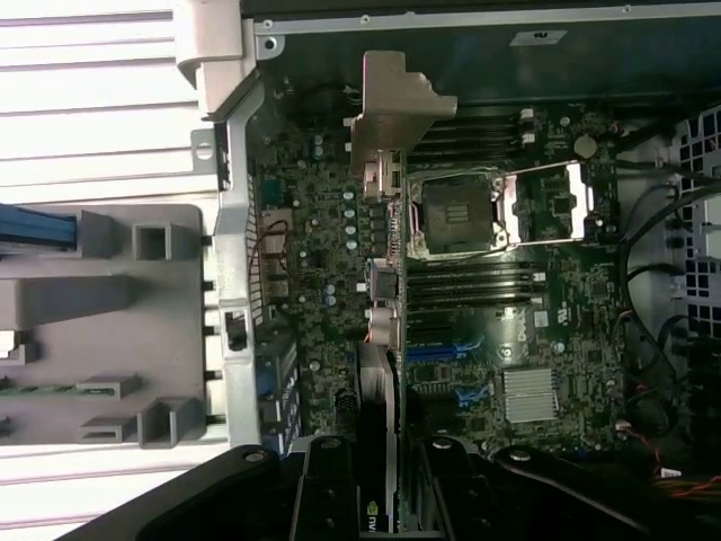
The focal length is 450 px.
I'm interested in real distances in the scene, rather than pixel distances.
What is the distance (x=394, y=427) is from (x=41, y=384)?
389mm

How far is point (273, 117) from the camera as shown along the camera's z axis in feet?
0.956

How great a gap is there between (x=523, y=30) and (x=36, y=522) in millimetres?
547

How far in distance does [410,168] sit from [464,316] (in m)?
0.134

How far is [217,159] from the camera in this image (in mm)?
239

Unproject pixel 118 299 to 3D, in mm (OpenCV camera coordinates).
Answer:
(-203, 20, 372)

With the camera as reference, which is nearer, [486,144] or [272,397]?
[272,397]

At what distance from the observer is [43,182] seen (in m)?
0.388

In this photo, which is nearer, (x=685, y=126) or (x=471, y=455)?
(x=471, y=455)

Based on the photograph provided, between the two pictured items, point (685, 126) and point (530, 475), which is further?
point (685, 126)

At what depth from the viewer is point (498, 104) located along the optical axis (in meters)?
0.371

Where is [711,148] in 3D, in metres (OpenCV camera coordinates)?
(0.288, -0.104, 0.359)

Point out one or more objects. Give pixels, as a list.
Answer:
- gpu (383, 298)

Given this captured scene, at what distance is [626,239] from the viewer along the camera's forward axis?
1.207 ft

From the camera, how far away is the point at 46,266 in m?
0.384

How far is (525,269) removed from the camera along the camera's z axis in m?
0.379

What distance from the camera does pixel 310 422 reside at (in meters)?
0.379

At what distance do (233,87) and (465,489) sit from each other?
21.4 centimetres
